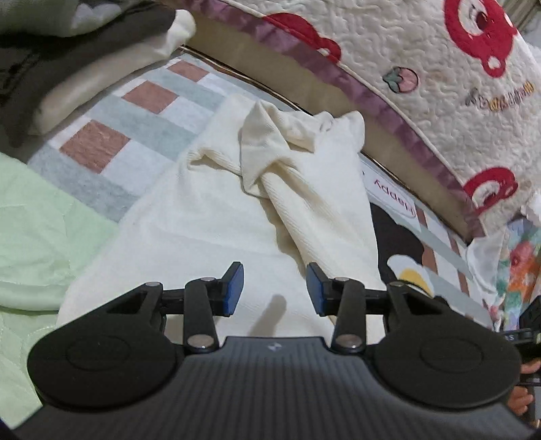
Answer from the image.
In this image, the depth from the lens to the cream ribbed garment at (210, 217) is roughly 258 mm.
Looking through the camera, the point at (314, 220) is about 290 mm away.
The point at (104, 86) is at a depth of 264 mm.
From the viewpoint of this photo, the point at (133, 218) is 206 mm away.
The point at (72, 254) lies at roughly 158 mm from the camera.
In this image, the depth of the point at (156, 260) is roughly 185 mm.
